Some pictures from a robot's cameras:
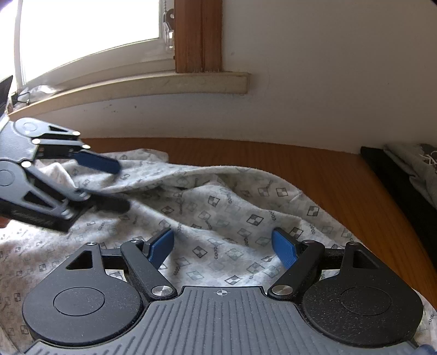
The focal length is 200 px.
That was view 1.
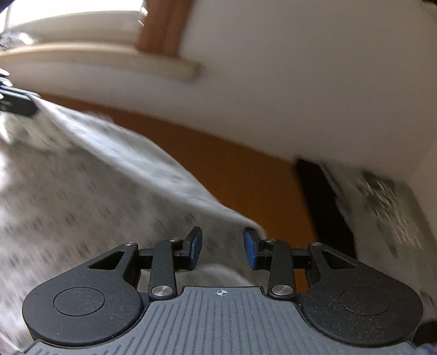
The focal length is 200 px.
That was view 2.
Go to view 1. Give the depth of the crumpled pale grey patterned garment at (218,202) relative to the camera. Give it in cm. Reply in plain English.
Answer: The crumpled pale grey patterned garment at (218,202) appears at a camera distance of 16.5 cm.
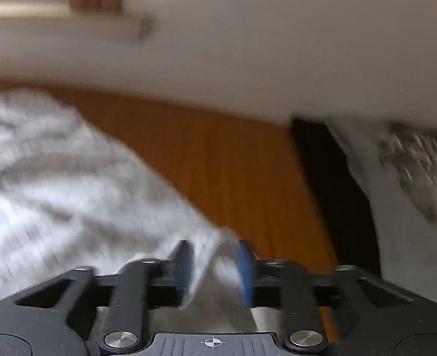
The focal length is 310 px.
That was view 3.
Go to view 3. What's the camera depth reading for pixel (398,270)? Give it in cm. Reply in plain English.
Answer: Pixel (398,270) sits 22.9 cm from the camera.
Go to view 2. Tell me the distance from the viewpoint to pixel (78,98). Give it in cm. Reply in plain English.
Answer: The estimated depth of pixel (78,98) from the camera is 29.2 cm.
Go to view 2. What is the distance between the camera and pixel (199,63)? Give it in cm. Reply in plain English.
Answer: The picture puts pixel (199,63) at a depth of 25.6 cm.
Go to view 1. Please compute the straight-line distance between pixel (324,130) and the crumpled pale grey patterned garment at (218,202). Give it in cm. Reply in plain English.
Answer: Measured point to point, pixel (324,130) and the crumpled pale grey patterned garment at (218,202) are 24.2 cm apart.
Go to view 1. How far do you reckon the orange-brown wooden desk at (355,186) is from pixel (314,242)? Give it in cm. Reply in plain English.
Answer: The distance separating the orange-brown wooden desk at (355,186) and pixel (314,242) is roughly 20.3 cm.
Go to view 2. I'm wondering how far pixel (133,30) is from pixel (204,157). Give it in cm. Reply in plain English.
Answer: The distance separating pixel (204,157) and pixel (133,30) is roughly 31.3 cm.
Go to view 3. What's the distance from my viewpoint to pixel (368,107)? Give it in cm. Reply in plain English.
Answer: Pixel (368,107) lies at roughly 38.2 cm from the camera.
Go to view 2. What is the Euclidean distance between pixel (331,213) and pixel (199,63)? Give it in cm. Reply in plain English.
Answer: The straight-line distance between pixel (331,213) and pixel (199,63) is 28.9 cm.
